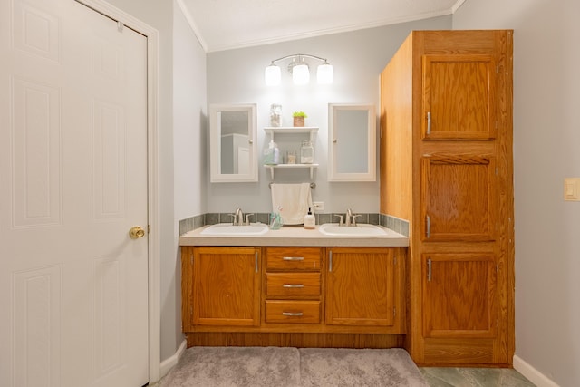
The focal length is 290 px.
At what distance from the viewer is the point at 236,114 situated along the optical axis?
8.35 ft

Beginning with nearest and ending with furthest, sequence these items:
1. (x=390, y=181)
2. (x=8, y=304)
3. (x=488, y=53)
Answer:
(x=8, y=304), (x=488, y=53), (x=390, y=181)

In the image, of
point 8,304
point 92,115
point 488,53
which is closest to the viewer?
point 8,304

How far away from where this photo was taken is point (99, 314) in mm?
1518

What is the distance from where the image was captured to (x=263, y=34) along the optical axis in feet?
8.27

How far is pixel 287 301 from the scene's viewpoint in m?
2.06

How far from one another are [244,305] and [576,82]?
2.31 metres

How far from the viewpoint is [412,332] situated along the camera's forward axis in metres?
1.91

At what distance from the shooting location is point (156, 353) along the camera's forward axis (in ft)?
5.83

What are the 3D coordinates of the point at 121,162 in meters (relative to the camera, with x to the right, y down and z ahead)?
(-0.94, -0.17, 1.61)

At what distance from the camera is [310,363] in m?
1.92

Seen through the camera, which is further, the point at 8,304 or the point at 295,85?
the point at 295,85

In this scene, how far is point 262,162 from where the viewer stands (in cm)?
264

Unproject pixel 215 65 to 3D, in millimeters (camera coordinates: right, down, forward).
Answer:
(-681, -1163, 2627)

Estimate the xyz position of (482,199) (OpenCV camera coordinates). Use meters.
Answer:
(1.24, 0.04, 1.85)

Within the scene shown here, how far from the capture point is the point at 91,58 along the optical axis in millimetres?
1465

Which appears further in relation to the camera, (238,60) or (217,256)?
(238,60)

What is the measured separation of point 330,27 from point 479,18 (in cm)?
115

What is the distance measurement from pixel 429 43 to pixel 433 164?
0.79 m

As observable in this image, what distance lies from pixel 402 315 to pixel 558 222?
1.06 meters

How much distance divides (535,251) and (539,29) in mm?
1286

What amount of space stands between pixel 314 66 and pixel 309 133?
0.62 m

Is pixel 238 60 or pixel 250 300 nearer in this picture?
pixel 250 300
